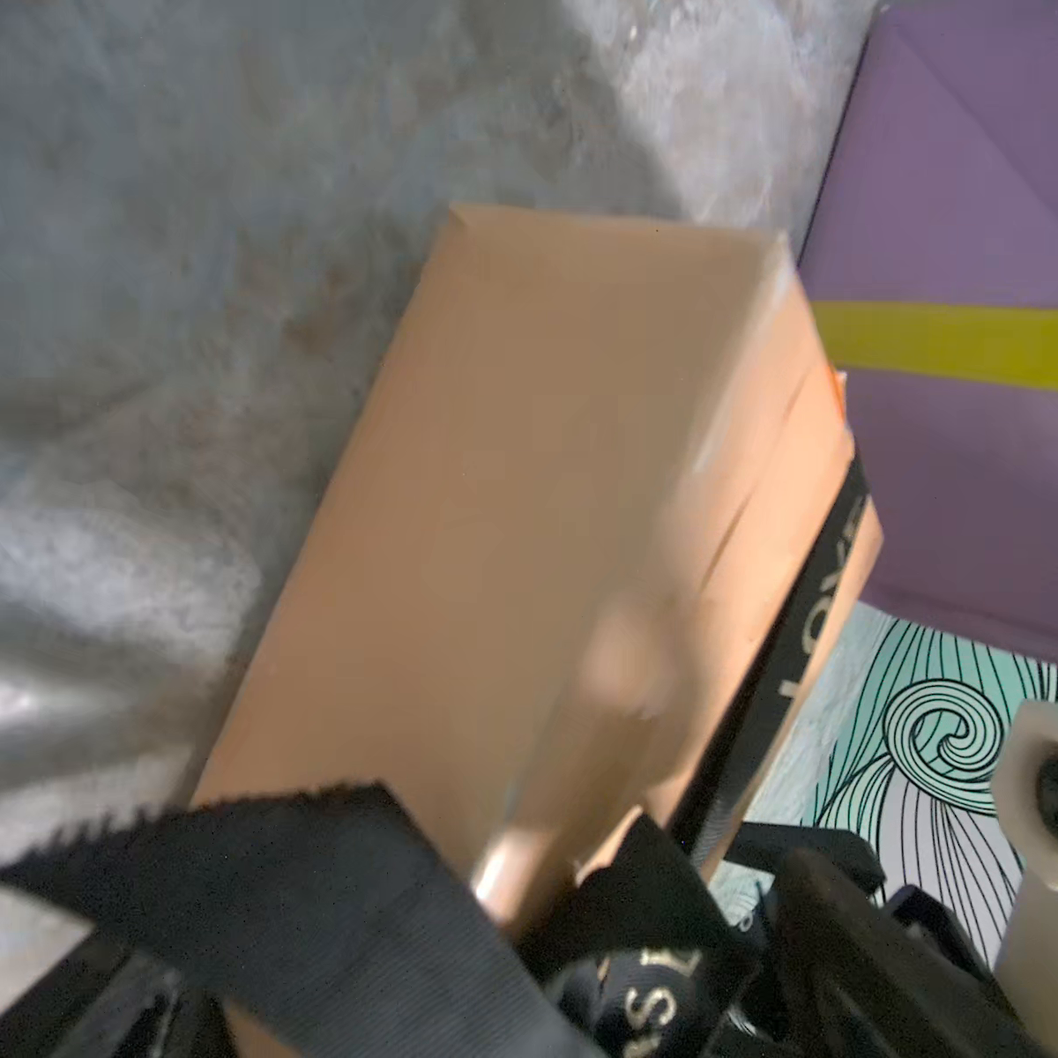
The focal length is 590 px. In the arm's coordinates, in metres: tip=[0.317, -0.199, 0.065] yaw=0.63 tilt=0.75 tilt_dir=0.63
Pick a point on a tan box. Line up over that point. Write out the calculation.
Tan box: at (596, 460)
Spot straight below the gripper: (493, 876)
Gap right in the picture ~ 0.021 m
Gap up in the picture ~ 0.060 m
Picture right, in the arm's axes = (cos(yaw), sin(yaw)) = (cos(0.63), sin(0.63)) = (0.808, 0.589)
Picture up, in the arm's axes = (-sin(yaw), cos(yaw)) = (-0.589, 0.808)
Move = gap right * picture right + gap up * picture up = 0.021 * (0.808, 0.589) + 0.060 * (-0.589, 0.808) = (-0.018, 0.061) m
New position = tip + move = (0.317, -0.199) + (-0.018, 0.061) = (0.299, -0.138) m
Length of the move = sqrt((-0.018)**2 + 0.061**2) = 0.064 m
Already lined up (within 0.02 m)? 0.064 >= 0.02, so no
